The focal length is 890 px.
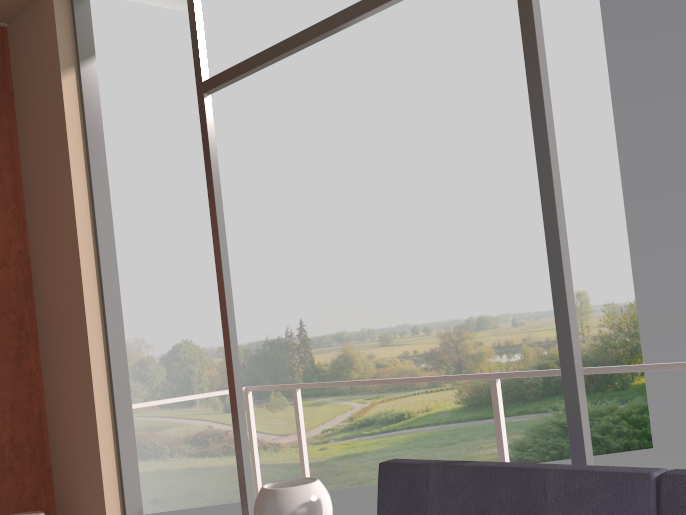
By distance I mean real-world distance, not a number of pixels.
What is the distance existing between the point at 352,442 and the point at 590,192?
846 centimetres

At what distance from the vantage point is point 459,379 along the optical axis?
3.71 meters

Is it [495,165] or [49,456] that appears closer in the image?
[49,456]

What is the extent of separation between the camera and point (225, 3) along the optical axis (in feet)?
71.9

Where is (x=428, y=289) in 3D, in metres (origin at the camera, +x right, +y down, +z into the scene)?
(2.07, 0.78, 21.40)

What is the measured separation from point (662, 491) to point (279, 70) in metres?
20.8

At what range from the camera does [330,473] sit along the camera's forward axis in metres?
21.0

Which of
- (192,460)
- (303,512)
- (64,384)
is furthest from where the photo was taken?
(192,460)

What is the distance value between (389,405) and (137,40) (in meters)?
10.6

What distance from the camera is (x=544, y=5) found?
2207 cm

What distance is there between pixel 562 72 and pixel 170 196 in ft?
32.9

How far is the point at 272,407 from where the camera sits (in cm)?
2107

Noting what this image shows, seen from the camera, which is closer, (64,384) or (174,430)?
(64,384)

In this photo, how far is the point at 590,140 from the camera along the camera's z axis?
2179 cm

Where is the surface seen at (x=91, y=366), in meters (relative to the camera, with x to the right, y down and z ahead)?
(-1.21, 0.53, 4.36)

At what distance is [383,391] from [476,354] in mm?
2428

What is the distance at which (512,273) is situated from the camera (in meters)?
21.5

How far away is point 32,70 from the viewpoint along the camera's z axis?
15.5ft

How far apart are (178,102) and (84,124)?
57.9ft

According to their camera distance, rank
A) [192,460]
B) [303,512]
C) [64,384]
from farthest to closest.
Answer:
[192,460], [64,384], [303,512]

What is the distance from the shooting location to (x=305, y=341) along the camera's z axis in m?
21.2

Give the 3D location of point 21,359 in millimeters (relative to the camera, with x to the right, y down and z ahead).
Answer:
(-1666, 534, 4730)

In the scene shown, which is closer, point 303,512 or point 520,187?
point 303,512
